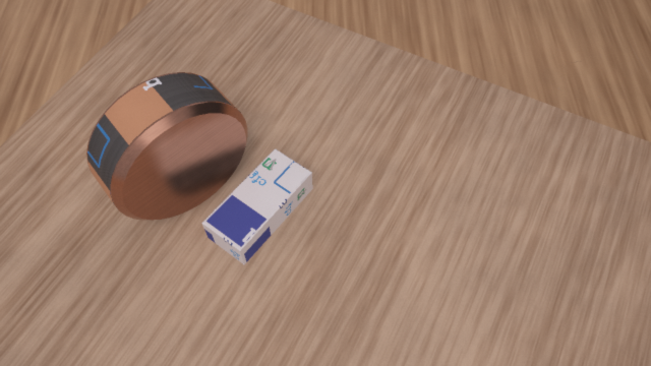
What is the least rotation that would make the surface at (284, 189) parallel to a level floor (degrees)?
0
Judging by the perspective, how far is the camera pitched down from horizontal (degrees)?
58
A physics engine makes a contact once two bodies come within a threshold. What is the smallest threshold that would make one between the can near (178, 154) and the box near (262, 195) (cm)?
1.0
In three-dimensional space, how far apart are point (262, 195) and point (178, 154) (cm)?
5.6
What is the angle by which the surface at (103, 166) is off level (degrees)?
60
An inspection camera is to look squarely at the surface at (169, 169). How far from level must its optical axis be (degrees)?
0
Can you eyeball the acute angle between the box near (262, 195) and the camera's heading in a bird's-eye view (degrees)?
37
